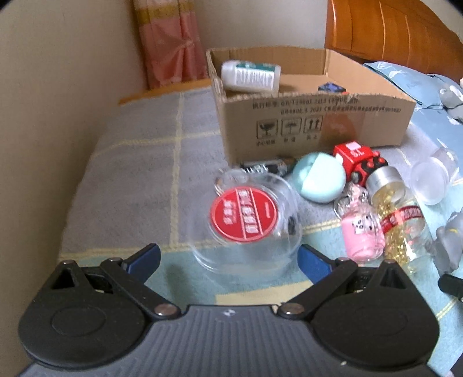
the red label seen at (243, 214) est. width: 4 cm
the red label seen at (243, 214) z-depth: 14 cm
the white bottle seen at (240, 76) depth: 27 cm
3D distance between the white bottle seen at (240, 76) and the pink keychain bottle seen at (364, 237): 25 cm
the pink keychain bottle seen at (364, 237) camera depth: 14 cm
